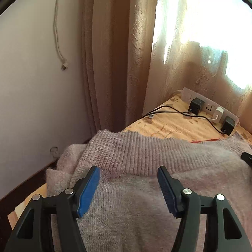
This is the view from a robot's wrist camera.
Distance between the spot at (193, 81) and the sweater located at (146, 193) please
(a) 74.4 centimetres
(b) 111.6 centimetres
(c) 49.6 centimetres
c
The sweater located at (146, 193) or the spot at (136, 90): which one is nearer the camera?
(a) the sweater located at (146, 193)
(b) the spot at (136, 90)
a
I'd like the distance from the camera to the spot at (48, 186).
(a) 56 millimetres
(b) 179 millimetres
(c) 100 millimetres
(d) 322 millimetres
c
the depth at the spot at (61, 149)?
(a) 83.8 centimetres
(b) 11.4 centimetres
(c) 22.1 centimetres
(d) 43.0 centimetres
a
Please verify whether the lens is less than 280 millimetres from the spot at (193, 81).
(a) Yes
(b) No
b
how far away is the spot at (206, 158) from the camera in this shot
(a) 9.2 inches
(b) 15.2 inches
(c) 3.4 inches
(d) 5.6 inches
d
